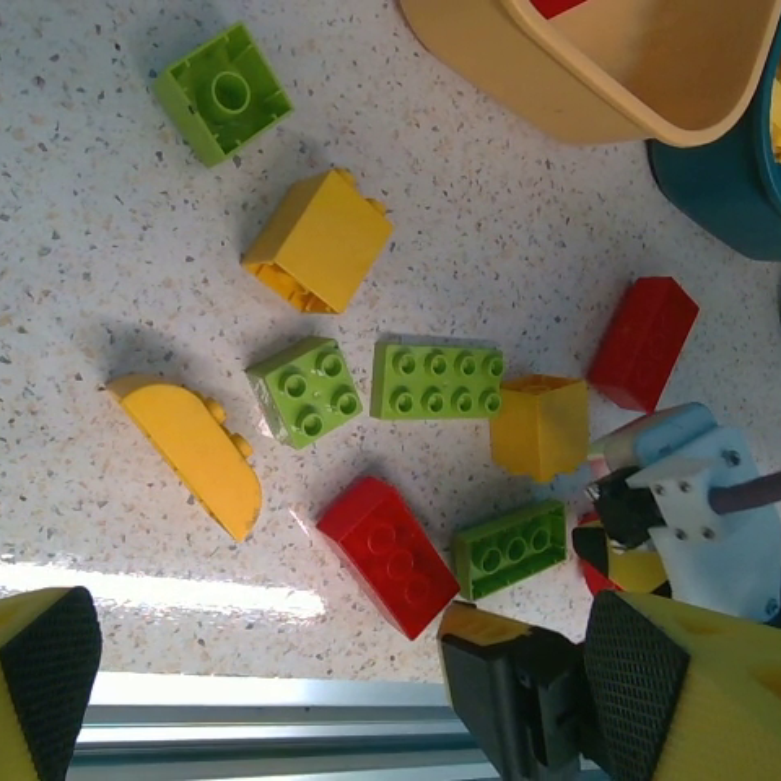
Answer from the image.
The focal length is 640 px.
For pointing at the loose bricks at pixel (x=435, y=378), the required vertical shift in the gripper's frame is down.
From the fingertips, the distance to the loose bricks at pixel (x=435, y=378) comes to 18.5 centimetres.
